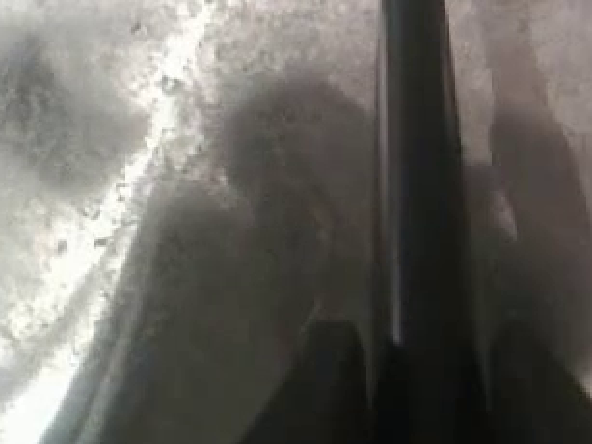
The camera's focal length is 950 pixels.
distance camera point [297, 373]
A rough figure will do. Tell me briefly.
=> It's roughly 11cm from the lens.
How far away does point [537, 400] sit from the point where this was shot? A rough figure will do. Tell me briefly.
=> Maybe 10cm.
From point [581, 435], how far is point [537, 400]? A rough figure will do. Tell me briefly.
=> That's roughly 1cm.
how far is point [533, 356] from point [297, 373] in real life
A rough figure will do. Tell me briefly.
=> Roughly 3cm.
Judge whether point [554, 390] lies more than 6cm away from the camera. Yes or no?
=> yes
Camera distance of point [533, 356]? A rough figure will do. Tell me briefly.
=> Looks like 10cm.
